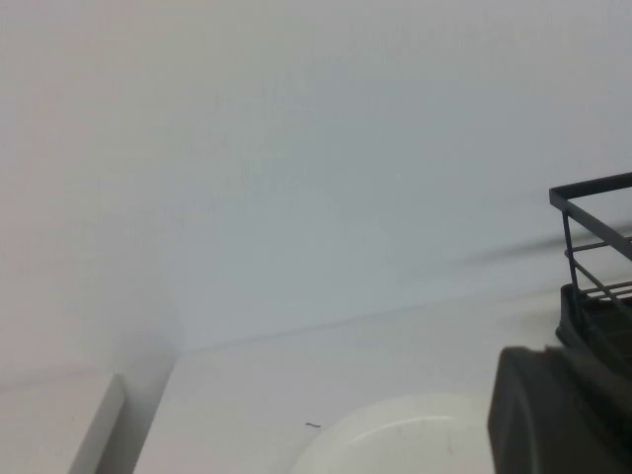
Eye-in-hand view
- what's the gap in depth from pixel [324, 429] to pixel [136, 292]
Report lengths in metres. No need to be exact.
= 0.12
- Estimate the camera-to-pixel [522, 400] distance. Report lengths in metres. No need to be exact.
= 0.09
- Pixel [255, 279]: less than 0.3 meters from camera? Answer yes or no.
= No.
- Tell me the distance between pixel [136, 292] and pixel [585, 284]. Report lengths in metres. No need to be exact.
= 0.43
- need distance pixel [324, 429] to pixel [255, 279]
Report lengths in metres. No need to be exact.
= 0.18
